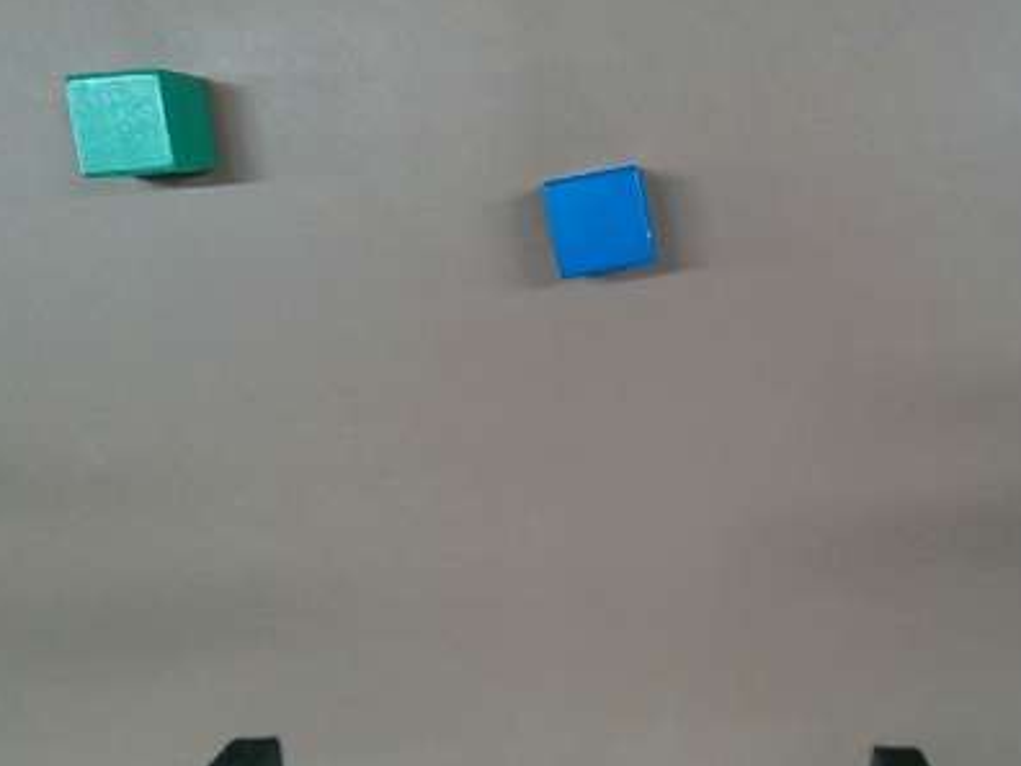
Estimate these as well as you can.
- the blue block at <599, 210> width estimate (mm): 51
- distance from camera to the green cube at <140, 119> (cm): 49.4
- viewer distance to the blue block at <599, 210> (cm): 50.5
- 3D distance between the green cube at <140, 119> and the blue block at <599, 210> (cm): 23.3
